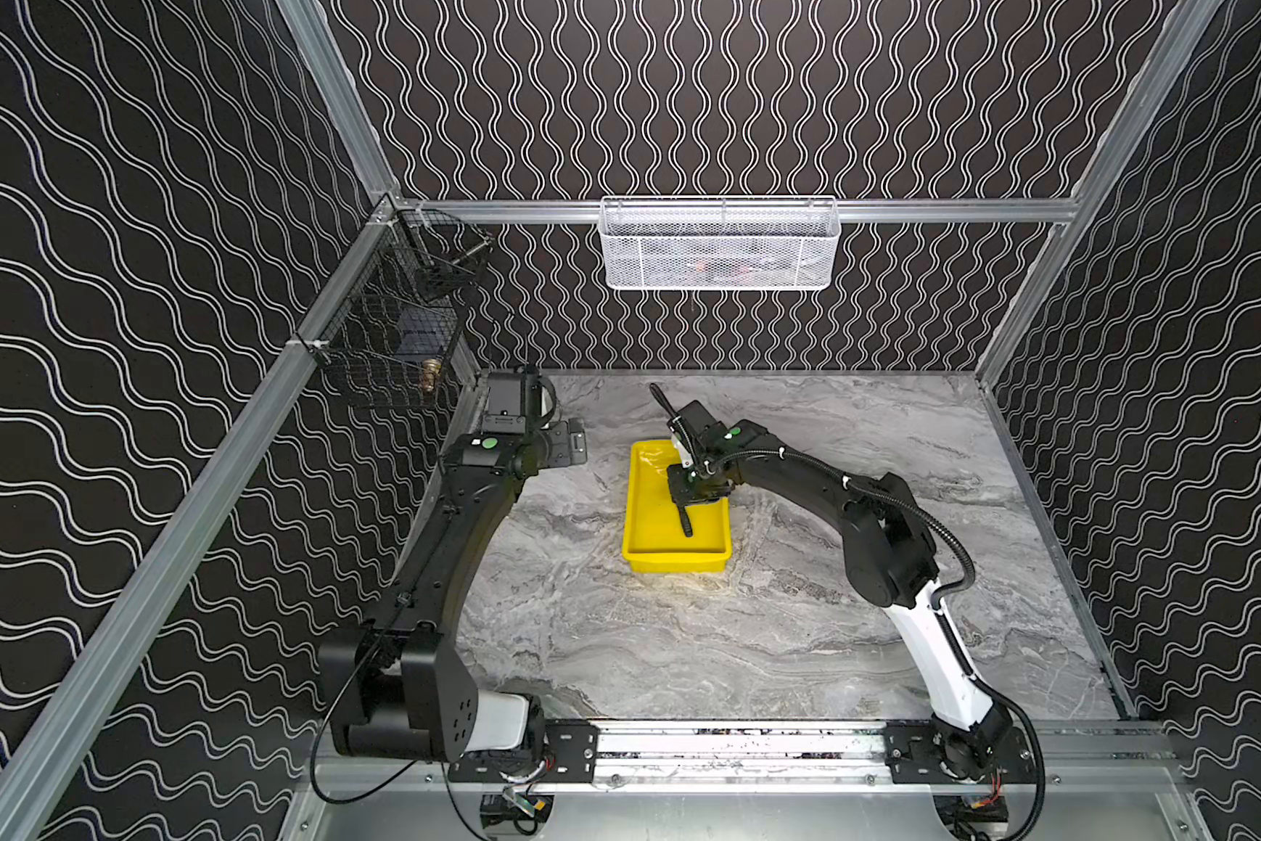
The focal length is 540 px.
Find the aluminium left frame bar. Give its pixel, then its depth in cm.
(159, 546), 53.3 cm
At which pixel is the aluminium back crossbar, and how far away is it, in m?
(450, 211), 0.938 m
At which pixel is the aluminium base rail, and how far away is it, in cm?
(631, 755), 77.2 cm
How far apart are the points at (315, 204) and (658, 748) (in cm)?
91.7
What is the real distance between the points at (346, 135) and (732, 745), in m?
1.082
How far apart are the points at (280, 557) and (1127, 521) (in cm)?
121.7
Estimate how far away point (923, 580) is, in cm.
62.6
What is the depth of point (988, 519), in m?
1.000
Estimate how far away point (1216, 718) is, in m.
0.694
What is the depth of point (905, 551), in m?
0.607
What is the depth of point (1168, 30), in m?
0.750
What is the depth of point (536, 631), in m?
0.872
